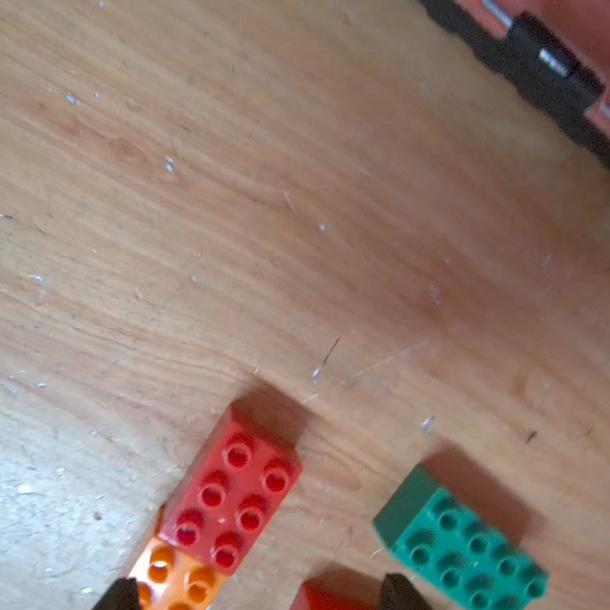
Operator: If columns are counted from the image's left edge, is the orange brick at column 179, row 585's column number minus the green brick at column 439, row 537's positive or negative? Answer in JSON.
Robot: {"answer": "negative"}
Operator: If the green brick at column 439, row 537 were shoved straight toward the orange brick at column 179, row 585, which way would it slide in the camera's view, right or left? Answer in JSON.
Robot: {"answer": "left"}
